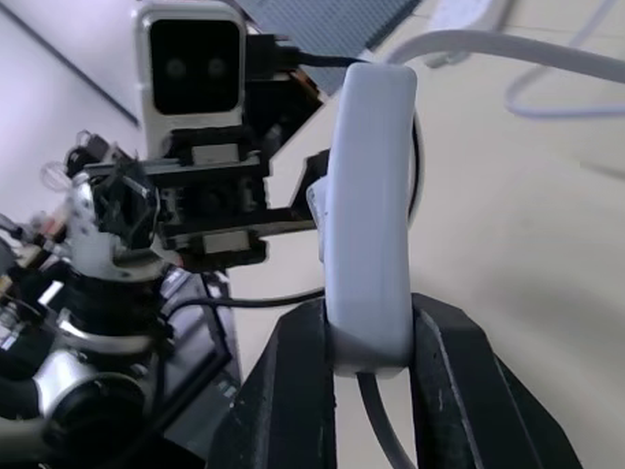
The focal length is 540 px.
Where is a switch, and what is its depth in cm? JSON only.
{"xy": [367, 211], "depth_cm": 8.8}
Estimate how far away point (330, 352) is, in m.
0.083
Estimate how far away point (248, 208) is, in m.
0.228
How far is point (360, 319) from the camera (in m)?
0.084
